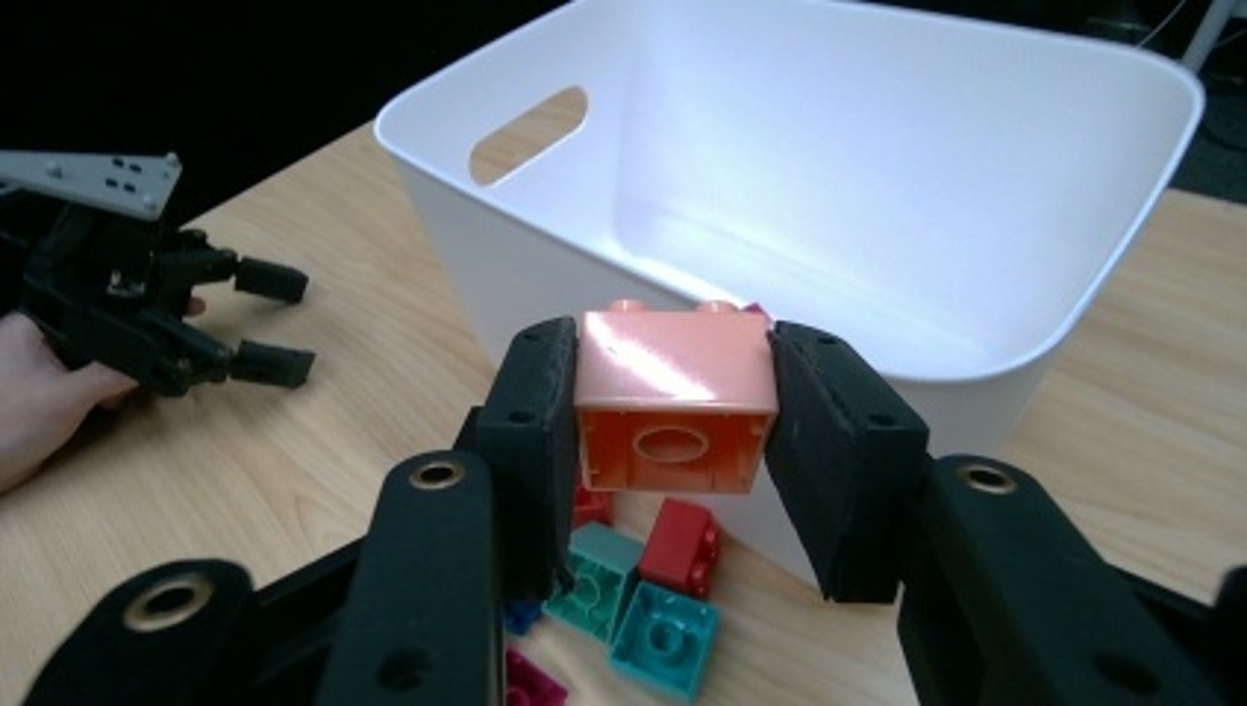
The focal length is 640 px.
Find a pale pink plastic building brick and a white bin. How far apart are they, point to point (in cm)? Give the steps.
Pale pink plastic building brick: pixel (677, 404), depth ≈ 9.8 cm
White bin: pixel (886, 169), depth ≈ 30.2 cm
Gap in the image plane ≈ 15.0 cm
Depth gap = 30.2 − 9.8 = 20.4 cm
Distance = √(gap in the image plane² + depth gap²) = √(15.0² + 20.4²) = 25.3 cm
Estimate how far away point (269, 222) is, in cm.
50.2
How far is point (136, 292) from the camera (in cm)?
32.4
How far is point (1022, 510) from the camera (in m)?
0.064
